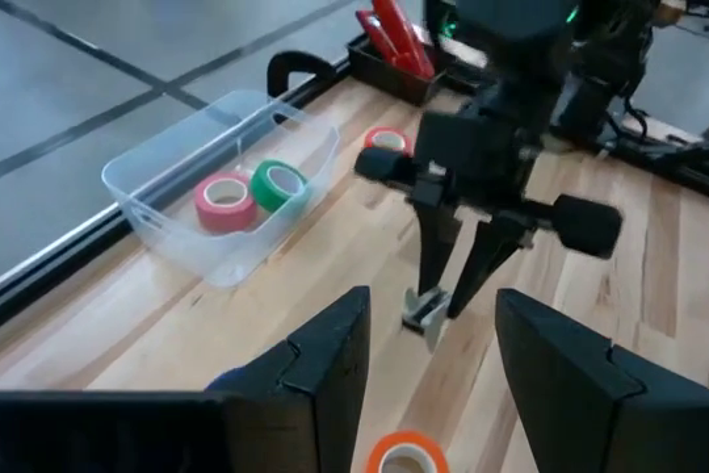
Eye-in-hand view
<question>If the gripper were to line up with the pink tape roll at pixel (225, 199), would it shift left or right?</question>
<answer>left</answer>
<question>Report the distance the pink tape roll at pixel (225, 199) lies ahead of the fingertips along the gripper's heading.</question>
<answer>around 35.0 cm</answer>
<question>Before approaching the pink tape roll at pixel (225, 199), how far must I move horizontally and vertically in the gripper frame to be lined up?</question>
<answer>left: 19.6 cm, down: 6.0 cm</answer>
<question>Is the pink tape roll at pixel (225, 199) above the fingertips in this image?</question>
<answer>yes</answer>
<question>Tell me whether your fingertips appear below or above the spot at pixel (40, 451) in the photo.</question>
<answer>above</answer>
